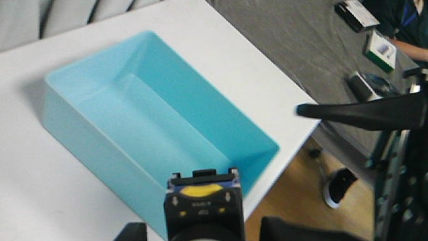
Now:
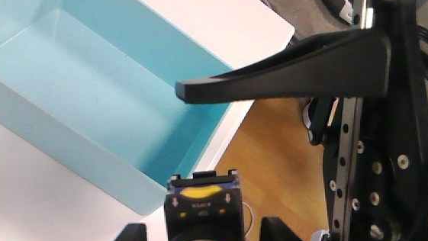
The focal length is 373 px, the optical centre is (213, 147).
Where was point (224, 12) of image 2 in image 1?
[265, 90]
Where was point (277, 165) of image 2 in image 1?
hidden
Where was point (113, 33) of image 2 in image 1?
[173, 98]
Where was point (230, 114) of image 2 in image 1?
[262, 177]
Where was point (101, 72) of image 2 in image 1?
[159, 127]
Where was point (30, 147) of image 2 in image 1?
[97, 181]
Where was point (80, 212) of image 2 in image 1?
out of view
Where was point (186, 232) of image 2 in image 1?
on the gripper
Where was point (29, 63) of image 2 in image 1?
[105, 114]
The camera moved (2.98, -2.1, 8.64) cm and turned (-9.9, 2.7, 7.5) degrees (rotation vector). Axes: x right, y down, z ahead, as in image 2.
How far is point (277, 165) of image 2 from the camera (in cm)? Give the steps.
In image 1: hidden, so can't triangulate
Depth by eye ≈ 166.9 cm
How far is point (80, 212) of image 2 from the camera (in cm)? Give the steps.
In image 1: out of view, so can't triangulate
Depth by eye ≈ 46.5 cm
